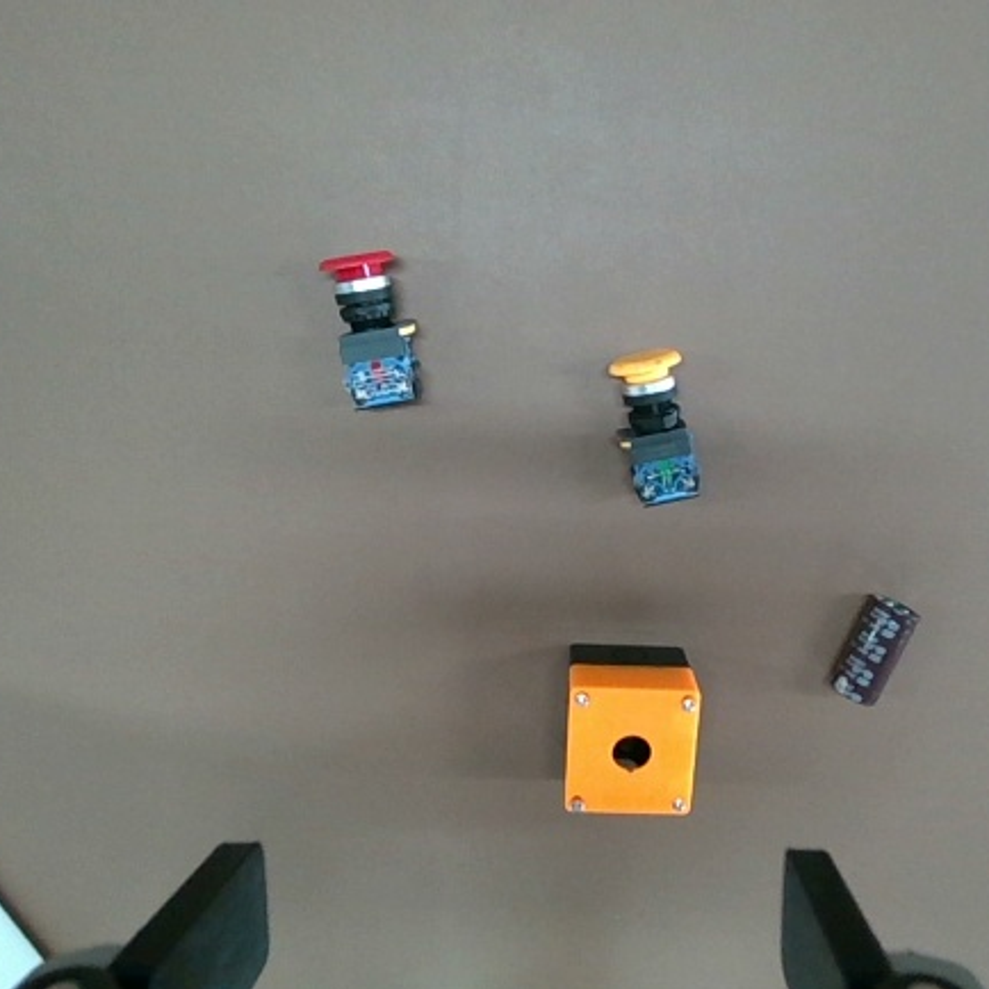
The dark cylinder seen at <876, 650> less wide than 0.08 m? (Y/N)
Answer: Y
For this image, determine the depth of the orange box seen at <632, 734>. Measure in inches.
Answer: Roughly 19.3 in from the viewpoint.
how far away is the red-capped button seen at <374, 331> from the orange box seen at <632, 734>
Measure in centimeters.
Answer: Just about 25.7 cm.
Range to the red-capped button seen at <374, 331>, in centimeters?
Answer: It's 45.6 cm away.
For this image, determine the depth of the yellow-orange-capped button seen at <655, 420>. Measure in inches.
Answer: 18.7 in, roughly.
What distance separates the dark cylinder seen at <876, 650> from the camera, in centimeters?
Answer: The depth is 52.1 cm.
